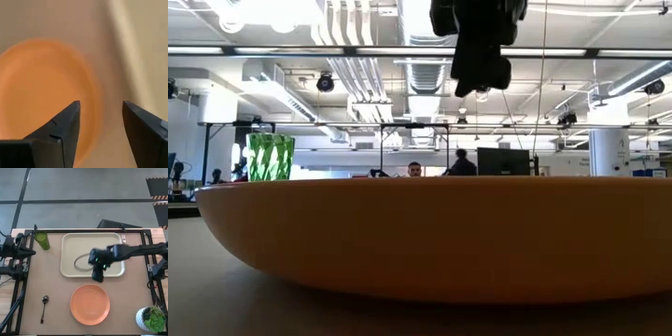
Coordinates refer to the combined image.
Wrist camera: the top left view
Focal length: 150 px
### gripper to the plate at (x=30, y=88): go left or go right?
Pretty sure it's left.

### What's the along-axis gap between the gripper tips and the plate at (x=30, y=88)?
It's 19.6 centimeters.

